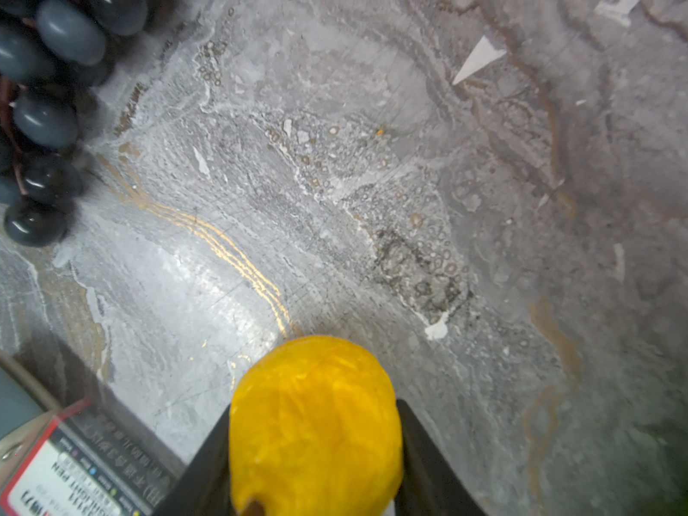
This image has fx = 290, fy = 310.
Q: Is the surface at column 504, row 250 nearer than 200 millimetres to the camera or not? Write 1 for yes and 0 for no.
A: 1
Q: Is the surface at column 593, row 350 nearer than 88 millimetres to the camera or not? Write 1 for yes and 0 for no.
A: 0
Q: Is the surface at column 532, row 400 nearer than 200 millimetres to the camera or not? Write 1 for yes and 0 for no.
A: 1
